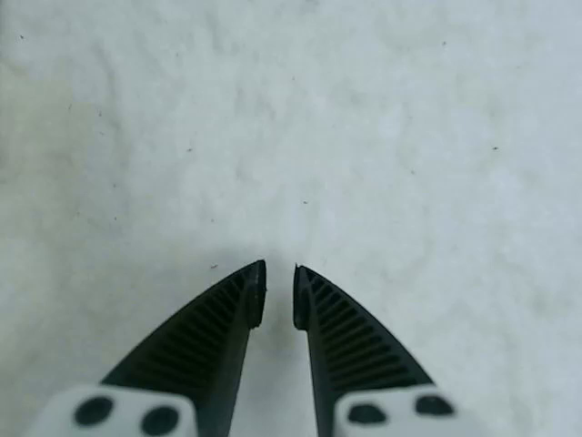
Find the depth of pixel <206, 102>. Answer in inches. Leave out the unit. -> 6.0
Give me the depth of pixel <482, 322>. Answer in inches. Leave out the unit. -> 5.5
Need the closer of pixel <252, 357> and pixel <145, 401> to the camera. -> pixel <145, 401>
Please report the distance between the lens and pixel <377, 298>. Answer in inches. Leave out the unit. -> 5.6
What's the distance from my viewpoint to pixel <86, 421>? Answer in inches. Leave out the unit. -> 2.7
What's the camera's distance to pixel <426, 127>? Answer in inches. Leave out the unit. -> 5.8
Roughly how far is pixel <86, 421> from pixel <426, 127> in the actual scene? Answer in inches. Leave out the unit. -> 5.1
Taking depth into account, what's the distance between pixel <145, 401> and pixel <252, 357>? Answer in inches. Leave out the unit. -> 2.9
